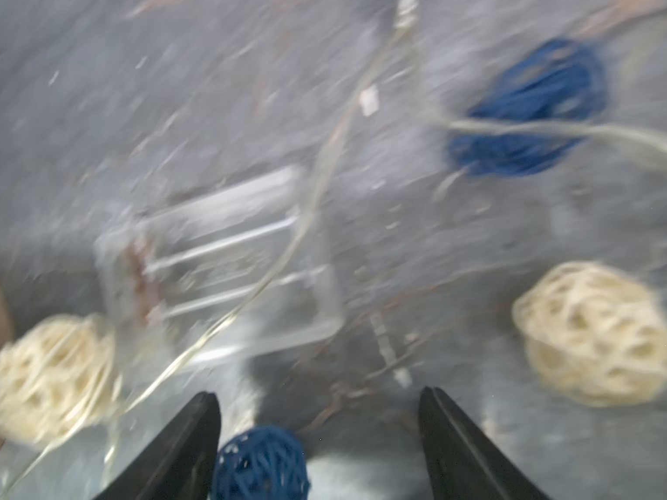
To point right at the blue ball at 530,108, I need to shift 63 mm right and 81 mm up.
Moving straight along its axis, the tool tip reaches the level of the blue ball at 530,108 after 33 mm.
